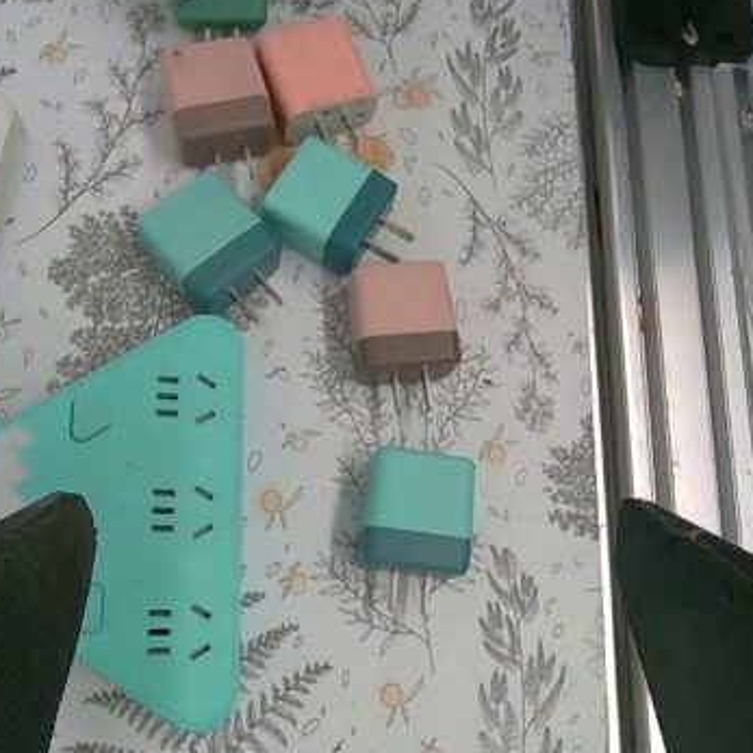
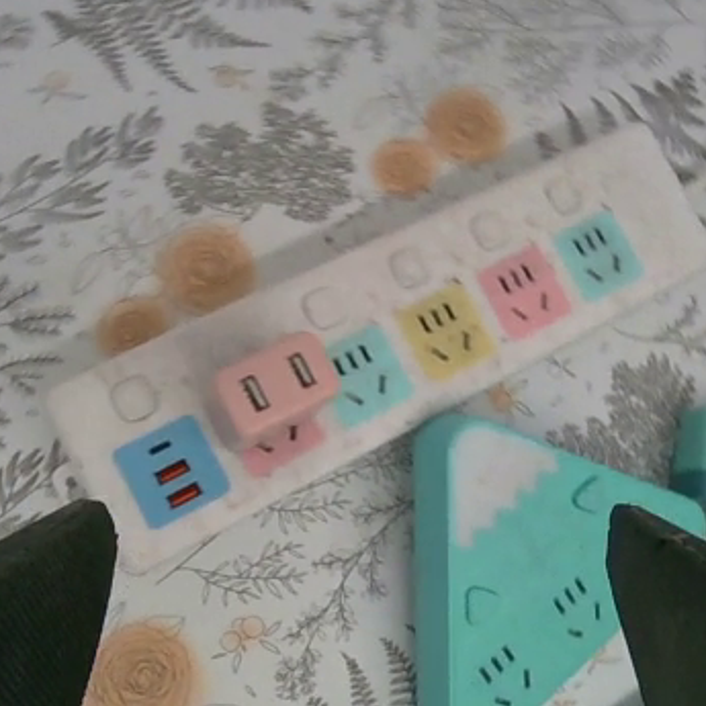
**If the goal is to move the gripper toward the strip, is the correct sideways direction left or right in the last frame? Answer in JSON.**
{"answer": "right"}

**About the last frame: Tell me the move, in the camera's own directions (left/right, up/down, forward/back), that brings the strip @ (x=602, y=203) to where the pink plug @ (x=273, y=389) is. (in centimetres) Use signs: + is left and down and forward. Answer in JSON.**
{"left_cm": 14.1, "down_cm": 8.8, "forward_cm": -9.4}

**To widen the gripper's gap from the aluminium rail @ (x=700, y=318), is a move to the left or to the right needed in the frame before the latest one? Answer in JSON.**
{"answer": "left"}

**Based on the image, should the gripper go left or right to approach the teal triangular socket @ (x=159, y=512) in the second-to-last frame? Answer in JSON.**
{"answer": "left"}

